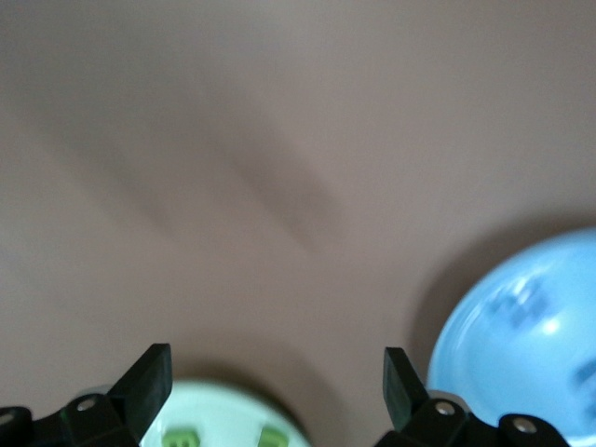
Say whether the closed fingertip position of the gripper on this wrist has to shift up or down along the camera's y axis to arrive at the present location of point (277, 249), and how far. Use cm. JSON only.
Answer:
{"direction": "up", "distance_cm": 4.7}

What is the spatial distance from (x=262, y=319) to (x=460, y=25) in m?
0.223

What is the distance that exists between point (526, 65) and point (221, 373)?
11.32 inches

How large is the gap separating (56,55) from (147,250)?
0.139 m

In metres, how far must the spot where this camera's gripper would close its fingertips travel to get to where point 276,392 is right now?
0.129

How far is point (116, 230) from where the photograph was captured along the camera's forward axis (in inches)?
10.20

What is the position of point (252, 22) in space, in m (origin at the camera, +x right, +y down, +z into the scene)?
(-0.028, -0.121, 0.212)

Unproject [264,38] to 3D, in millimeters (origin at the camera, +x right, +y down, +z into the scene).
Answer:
(-21, -112, 214)

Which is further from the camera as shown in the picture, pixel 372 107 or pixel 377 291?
pixel 377 291

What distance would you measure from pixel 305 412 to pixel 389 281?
12.4cm

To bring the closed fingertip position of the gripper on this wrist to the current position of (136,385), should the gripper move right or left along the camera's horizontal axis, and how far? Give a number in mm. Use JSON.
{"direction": "left", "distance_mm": 44}

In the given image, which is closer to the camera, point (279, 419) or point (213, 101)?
point (213, 101)

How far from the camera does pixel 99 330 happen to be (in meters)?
0.284

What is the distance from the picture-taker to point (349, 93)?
0.215 metres

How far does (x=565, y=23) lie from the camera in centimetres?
19.2

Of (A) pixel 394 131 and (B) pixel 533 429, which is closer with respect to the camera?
(B) pixel 533 429

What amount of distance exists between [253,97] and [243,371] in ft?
0.648

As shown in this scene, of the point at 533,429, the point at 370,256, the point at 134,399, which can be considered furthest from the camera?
the point at 370,256

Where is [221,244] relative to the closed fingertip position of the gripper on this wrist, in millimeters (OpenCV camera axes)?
(-45, -50, 87)

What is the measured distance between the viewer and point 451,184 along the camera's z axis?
0.221m

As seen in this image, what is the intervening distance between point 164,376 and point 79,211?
0.566 feet

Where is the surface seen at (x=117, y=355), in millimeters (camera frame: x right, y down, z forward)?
(-147, 103, 288)

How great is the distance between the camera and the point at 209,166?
0.781ft

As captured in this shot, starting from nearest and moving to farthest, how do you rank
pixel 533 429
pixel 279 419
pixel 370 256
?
pixel 533 429
pixel 370 256
pixel 279 419

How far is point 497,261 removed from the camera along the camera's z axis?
0.752 ft

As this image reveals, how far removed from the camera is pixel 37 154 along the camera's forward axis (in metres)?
0.252

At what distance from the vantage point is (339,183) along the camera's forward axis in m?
0.230
